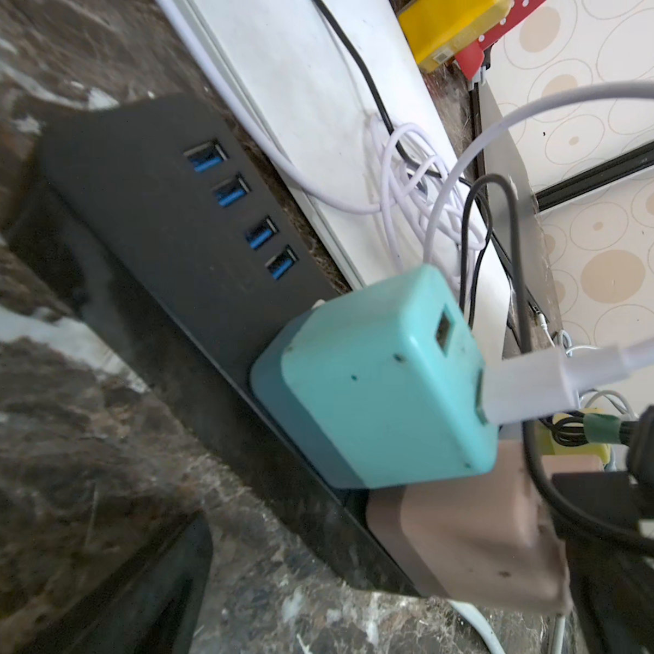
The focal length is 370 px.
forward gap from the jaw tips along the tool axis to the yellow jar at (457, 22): 12.0 inches
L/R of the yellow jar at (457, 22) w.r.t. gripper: Right
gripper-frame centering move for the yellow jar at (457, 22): Right by 2.4 inches, up by 6.3 inches
